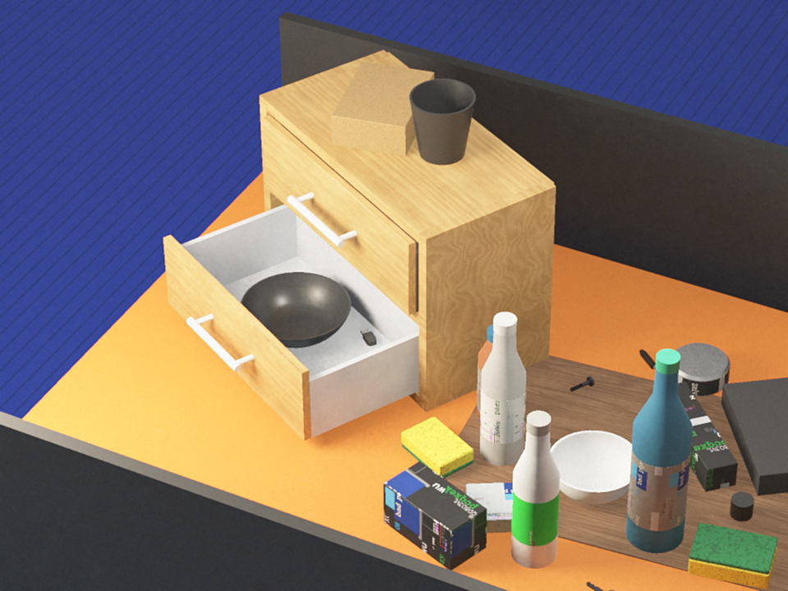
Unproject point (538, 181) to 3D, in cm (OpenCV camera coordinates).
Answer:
(19.7, -15.5, 347.7)

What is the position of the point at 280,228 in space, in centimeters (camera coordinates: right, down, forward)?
(-16.8, -9.9, 376.4)

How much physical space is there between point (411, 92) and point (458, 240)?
22.8 cm

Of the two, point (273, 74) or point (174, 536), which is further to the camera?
point (273, 74)

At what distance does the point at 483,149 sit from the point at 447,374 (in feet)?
1.040

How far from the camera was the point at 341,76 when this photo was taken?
3690 millimetres

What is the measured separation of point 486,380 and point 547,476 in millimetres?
217

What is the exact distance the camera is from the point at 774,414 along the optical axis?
3.491 m

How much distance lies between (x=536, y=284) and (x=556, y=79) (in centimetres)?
247.8

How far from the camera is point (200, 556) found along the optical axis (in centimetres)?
309.1

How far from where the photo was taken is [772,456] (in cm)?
342.1

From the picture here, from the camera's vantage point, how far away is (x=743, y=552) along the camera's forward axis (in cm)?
328.1

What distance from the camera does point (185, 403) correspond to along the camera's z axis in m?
3.579

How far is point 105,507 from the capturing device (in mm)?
3126

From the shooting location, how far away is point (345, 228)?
3542 millimetres

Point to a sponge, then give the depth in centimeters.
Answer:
(437, 447), 345.8 centimeters

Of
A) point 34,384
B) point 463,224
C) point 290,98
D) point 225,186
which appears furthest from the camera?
point 225,186

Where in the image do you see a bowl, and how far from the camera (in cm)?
(593, 466), 345.3 cm

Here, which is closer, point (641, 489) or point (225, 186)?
point (641, 489)
